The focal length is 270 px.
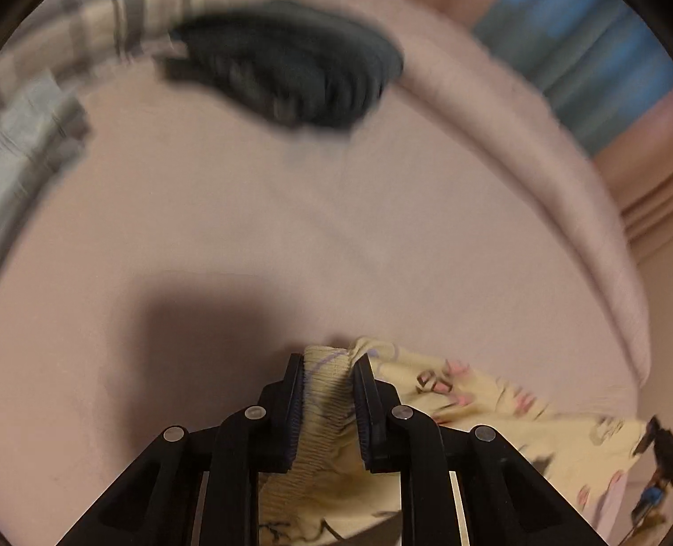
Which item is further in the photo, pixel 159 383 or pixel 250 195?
pixel 250 195

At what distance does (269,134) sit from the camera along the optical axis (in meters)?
0.205

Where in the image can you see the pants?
[490,413]

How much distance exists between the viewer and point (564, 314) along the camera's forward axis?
0.288m

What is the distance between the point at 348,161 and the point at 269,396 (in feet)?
0.657

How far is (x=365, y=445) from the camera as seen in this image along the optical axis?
70 mm

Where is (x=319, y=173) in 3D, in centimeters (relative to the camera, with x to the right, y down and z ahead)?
(-1.3, -7.8, 20.5)

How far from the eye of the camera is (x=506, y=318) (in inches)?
8.79

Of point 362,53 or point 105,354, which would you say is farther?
point 362,53

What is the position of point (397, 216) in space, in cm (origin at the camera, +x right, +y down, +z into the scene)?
(5.0, -4.6, 21.7)

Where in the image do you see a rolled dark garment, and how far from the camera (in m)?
[290,66], 0.165 m

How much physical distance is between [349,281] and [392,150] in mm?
166

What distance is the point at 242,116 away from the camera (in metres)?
0.204

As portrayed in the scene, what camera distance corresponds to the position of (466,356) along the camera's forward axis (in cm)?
18.5

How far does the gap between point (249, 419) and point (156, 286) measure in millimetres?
99

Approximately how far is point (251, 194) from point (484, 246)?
22.5 cm

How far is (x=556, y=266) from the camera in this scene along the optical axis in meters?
0.328

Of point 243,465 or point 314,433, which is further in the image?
point 314,433

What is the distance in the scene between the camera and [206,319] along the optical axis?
0.427ft
